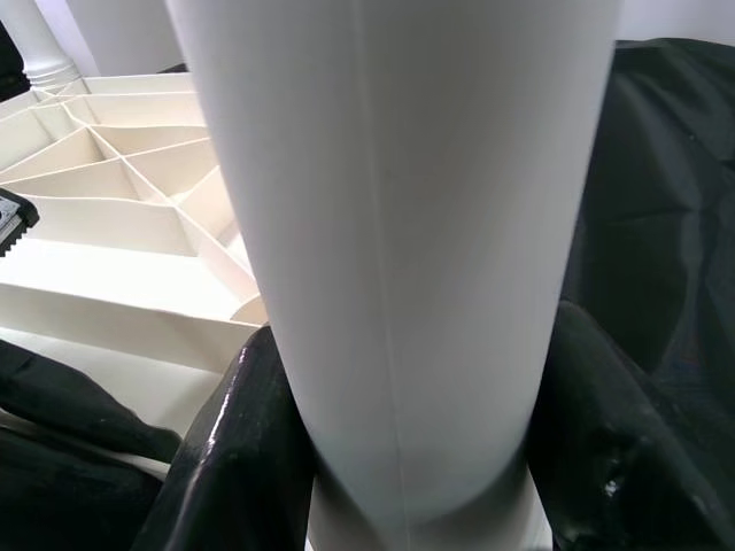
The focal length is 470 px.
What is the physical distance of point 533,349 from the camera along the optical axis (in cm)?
5.5

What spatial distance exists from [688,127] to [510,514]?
1.545 feet

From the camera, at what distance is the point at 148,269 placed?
0.978 ft

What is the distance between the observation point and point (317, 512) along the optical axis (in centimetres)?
7.1

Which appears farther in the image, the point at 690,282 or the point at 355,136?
the point at 690,282

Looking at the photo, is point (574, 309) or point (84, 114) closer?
point (574, 309)

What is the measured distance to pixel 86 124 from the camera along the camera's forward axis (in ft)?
1.462

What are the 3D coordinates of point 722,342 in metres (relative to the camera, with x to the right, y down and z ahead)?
(0.205, 0.042, 0.268)

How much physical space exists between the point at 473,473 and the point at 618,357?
0.081 feet

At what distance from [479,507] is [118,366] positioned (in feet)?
0.732

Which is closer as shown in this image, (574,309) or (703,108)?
(574,309)

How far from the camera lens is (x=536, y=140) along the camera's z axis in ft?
0.162

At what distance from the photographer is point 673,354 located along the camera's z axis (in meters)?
0.261

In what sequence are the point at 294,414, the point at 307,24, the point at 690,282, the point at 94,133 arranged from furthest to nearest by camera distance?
the point at 94,133, the point at 690,282, the point at 294,414, the point at 307,24

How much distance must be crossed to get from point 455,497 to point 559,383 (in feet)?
0.068

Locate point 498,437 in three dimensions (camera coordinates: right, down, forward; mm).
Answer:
(17, 21, 59)

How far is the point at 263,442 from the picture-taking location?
0.180 feet

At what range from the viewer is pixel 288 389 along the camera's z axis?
0.062 metres

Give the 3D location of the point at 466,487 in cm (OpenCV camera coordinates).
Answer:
(1.3, 2.9, 6.2)

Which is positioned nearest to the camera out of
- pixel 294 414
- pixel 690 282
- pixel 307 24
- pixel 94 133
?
pixel 307 24

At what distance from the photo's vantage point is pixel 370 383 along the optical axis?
2.08 inches

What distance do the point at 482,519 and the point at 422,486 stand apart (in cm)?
1.4

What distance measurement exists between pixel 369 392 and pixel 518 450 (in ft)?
0.084
